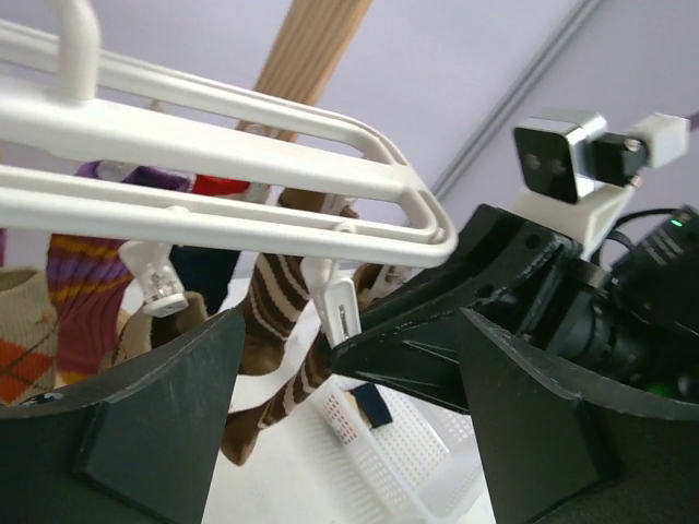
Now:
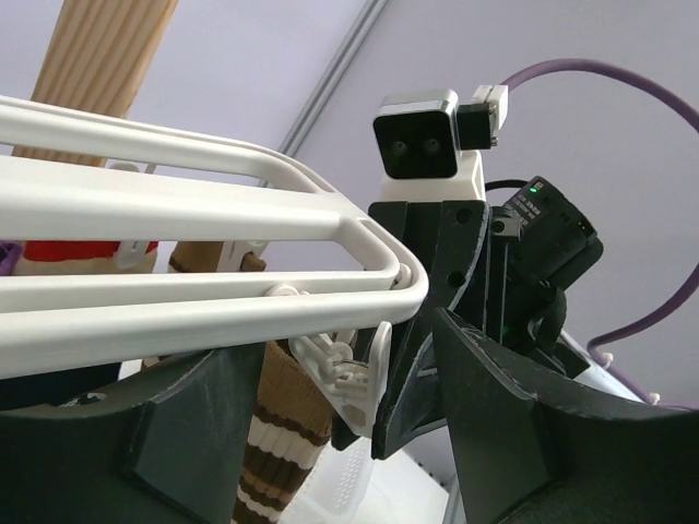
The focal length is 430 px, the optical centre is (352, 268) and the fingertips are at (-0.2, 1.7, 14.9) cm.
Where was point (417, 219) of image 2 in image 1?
[509, 232]
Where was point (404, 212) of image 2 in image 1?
[494, 219]
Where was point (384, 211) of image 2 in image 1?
[484, 213]
